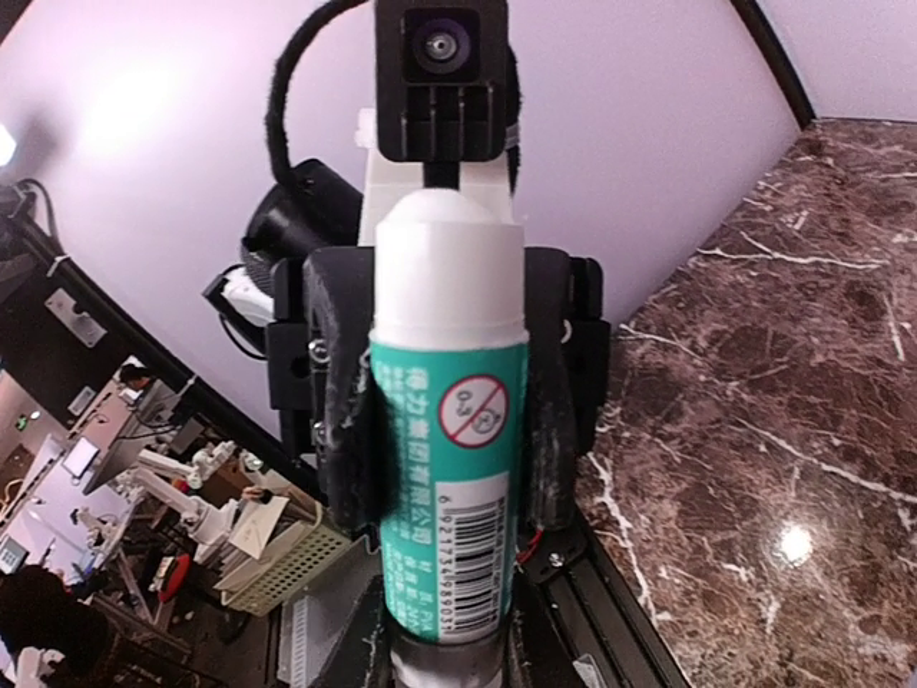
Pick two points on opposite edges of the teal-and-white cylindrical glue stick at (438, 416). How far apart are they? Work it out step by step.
True size ≈ 1.8 cm
Endpoints: (389, 416), (522, 416)
Size in pixels = 522 − 389 = 133 px
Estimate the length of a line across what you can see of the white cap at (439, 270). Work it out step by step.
True size ≈ 2.0 cm
Endpoints: (376, 270), (523, 270)
Size in pixels = 523 − 376 = 147 px
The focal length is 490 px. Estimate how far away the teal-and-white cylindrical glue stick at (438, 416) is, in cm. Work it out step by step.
Distance from the camera = focal length × true size ÷ size in pixels = 490 × 1.8 ÷ 133 = 6.6 cm
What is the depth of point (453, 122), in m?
0.12
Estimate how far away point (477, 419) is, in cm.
6.3
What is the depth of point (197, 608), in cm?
290.6
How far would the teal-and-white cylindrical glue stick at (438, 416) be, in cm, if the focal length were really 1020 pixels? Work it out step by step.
Distance from the camera = focal length × true size ÷ size in pixels = 1020 × 1.8 ÷ 133 = 13.8 cm
